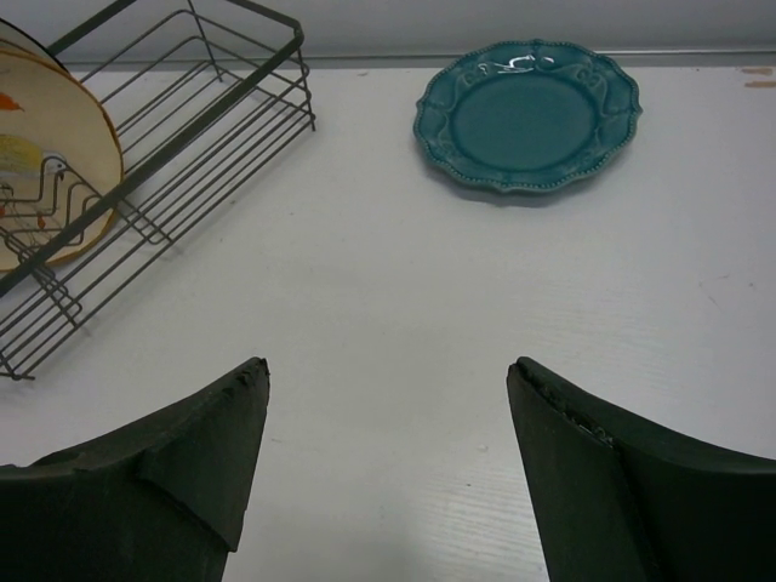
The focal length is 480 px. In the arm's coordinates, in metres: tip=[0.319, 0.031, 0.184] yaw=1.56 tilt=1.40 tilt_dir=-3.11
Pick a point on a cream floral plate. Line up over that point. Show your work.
Cream floral plate: pixel (49, 159)
Spot straight below the gripper: (448, 482)
Offset right in the image ≈ -0.338 m
Offset up in the image ≈ 0.273 m
Image right, in the arm's axes = (cos(yaw), sin(yaw)) = (cos(1.56), sin(1.56)) = (0.011, 1.000)
Image up, in the arm's axes = (-sin(yaw), cos(yaw)) = (-1.000, 0.011)
Move = offset right * image right + offset up * image up = -0.338 * (0.011, 1.000) + 0.273 * (-1.000, 0.011) = (-0.277, -0.335) m
Target = tip + move = (0.319, 0.031) + (-0.277, -0.335) = (0.042, -0.304) m
Length of the move = sqrt((-0.277)^2 + (-0.335)^2) = 0.435 m
Lined up before moving (within 0.02 m)? 0.435 >= 0.02, so no
